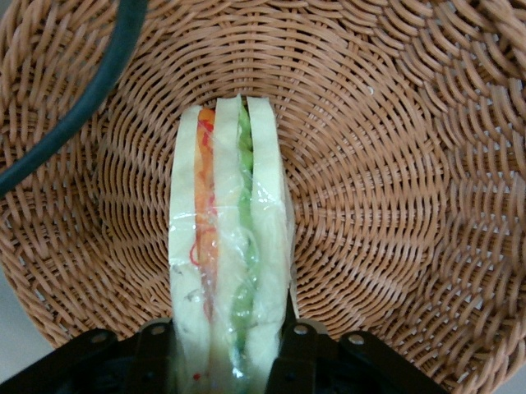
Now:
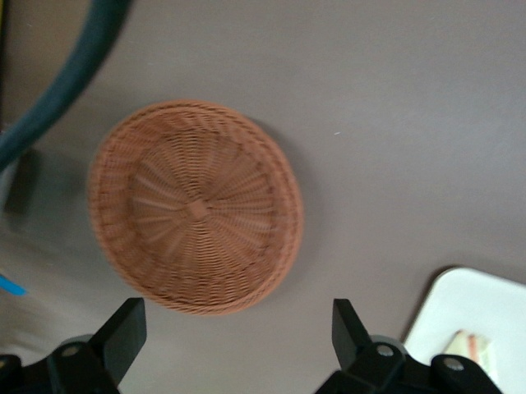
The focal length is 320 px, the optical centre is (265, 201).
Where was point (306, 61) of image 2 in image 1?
out of view
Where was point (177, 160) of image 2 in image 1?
[239, 80]
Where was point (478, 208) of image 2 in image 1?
out of view
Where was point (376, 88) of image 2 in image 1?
out of view
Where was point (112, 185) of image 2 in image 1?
[56, 96]
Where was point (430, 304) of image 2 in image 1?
out of view
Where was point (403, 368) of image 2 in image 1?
on the gripper
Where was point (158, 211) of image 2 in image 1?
[156, 188]
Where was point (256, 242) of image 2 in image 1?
[360, 315]
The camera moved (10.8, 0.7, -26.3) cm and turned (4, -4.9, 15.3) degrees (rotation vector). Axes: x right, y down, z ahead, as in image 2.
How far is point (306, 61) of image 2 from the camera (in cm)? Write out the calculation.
Match in image 1: out of view, so can't triangulate
Estimated depth: about 39.7 cm
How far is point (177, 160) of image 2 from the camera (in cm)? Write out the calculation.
Match in image 1: (239, 80)
Lens distortion: small
With the camera's turn undone = (239, 80) rotated by (-4, 4.9, -15.3) degrees = (239, 113)
Shift in x = 239 - 177 = 62 px
Pixels from centre = 239 - 265 = -26 px
Depth = (focal length * move right - pixels from centre * move ahead) / shift = (320 * 10.8 - (-26) * (-26.3)) / 62 = (3456 - 683.8) / 62 = 2772.2 / 62 = 44.7 cm
